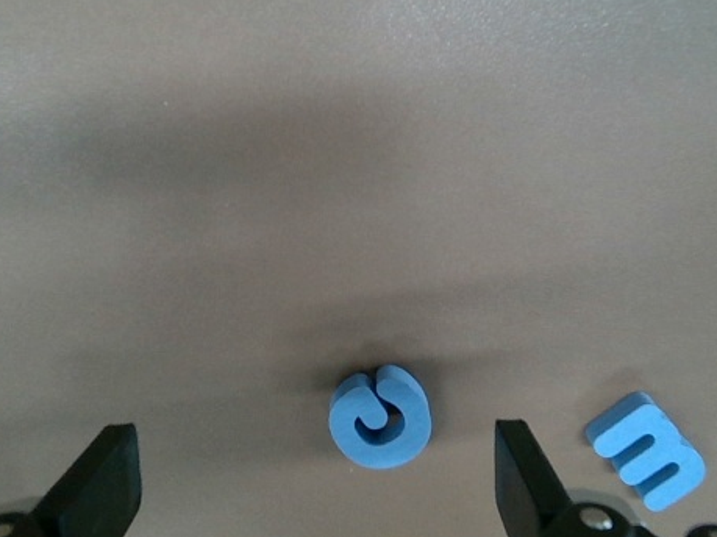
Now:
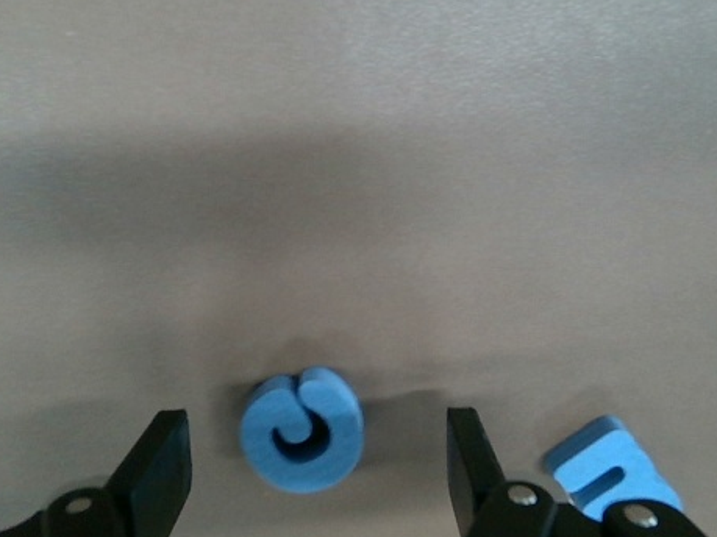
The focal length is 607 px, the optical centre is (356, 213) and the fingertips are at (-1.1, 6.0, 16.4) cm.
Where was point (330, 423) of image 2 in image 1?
[404, 411]
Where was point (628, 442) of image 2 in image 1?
[657, 413]
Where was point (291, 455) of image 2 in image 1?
[372, 438]
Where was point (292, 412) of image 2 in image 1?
[372, 404]
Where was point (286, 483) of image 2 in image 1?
[370, 461]
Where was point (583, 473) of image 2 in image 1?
[618, 441]
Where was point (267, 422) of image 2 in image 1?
[352, 413]
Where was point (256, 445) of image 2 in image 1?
[343, 432]
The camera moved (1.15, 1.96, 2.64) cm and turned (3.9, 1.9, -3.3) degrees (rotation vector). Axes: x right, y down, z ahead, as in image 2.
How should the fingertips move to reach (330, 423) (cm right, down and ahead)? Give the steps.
Match in image 1: (404, 411)
Lens distortion: small
Corrected for the turn = (404, 411) rotated by (-3.9, -1.9, 3.3) degrees = (372, 459)
Parallax in x = 372 − 330 = 42 px
Pixels from centre = 372 − 356 = 16 px
Depth = (focal length × move right − pixels from centre × move ahead) ÷ parallax = (607 × 1.15 − 16 × 2.64) ÷ 42 = (698.05 − 42.24) ÷ 42 = 655.81 ÷ 42 = 15.6 cm
Right of the camera = (x − centre x) × depth ÷ focal length = (330 − 356) × 15.6 ÷ 607 = -0.7 cm
Down from the camera = (y − centre y) × depth ÷ focal length = (423 − 213) × 15.6 ÷ 607 = 5.4 cm
Offset = (right, down, depth) − fingertips = (-0.7, 5.4, 15.6) − (-1.1, 6.0, 16.4) = (0.4, -0.6, -0.8) cm
If I closed now, would that point be between the fingertips? yes
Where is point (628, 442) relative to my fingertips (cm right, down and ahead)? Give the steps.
Match in image 1: (657, 413)
Lens distortion: small
Corrected for the turn = (657, 413) rotated by (-3.9, -1.9, 3.3) degrees = (627, 473)
Parallax in y = 473 − 442 = 31 px
Pixels from centre = 473 − 213 = 260 px
Depth = (focal length × move down − pixels from centre × move ahead) ÷ parallax = (607 × 1.96 − 260 × 2.64) ÷ 31 = (1189.72 − 686.4) ÷ 31 = 503.32 ÷ 31 = 16.2 cm
Right of the camera = (x − centre x) × depth ÷ focal length = (628 − 356) × 16.2 ÷ 607 = 7.3 cm
Down from the camera = (y − centre y) × depth ÷ focal length = (442 − 213) × 16.2 ÷ 607 = 6.1 cm
Offset = (right, down, depth) − fingertips = (7.3, 6.1, 16.2) − (-1.1, 6.0, 16.4) = (8.4, 0.1, -0.2) cm
If I closed now, would that point be between the fingertips? no
